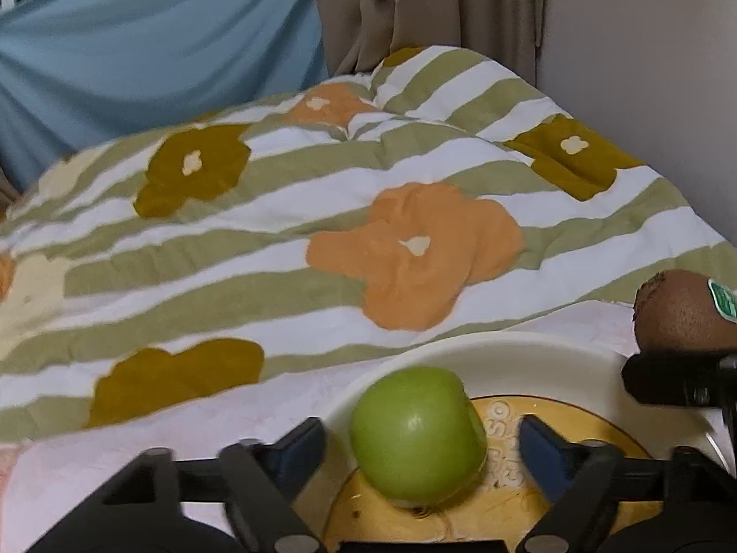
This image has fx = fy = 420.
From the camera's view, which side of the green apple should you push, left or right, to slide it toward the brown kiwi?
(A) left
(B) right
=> (A) left
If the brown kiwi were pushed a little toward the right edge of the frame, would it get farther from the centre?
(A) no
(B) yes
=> (B) yes
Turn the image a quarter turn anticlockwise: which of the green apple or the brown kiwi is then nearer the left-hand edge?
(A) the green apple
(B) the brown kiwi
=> (B) the brown kiwi
